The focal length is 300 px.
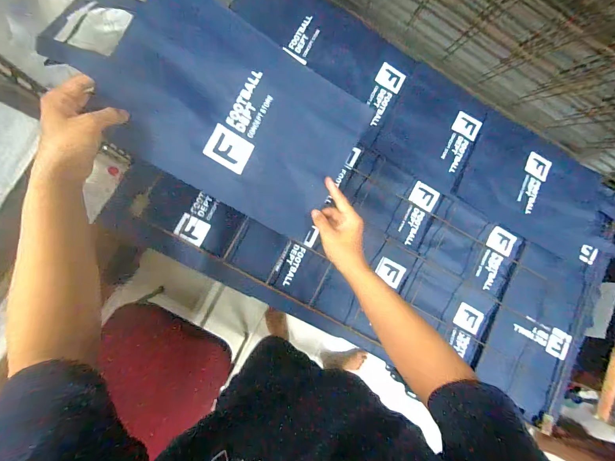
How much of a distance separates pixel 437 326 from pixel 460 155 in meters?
0.40

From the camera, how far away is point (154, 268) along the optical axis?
1269mm

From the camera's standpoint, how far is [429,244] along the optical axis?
0.70 metres

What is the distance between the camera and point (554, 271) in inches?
28.73

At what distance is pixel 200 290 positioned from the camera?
53.90 inches

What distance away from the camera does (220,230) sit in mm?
634

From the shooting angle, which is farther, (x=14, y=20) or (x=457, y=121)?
(x=14, y=20)

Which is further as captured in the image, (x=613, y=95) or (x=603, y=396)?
(x=603, y=396)

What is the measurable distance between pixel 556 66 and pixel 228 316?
1.37 m

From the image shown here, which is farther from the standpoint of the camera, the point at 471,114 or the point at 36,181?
the point at 471,114

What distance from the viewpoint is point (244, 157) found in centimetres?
46.5

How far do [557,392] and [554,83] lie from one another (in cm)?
69.7

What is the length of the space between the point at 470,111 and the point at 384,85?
21.8 centimetres

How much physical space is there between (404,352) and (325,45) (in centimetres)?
66.4

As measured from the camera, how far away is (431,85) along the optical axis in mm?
715

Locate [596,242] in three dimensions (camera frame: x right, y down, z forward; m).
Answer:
(0.734, 0.031, 0.754)

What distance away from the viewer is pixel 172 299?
4.281 feet

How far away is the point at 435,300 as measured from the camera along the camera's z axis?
2.251ft

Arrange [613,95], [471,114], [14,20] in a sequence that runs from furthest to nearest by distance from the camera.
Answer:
[14,20] → [471,114] → [613,95]

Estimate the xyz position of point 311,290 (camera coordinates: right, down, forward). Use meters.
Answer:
(0.008, 0.133, 0.657)

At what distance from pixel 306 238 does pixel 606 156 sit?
78.8cm

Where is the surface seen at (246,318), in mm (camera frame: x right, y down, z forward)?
(-282, 410, 1380)

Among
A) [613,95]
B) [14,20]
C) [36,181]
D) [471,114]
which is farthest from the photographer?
[14,20]
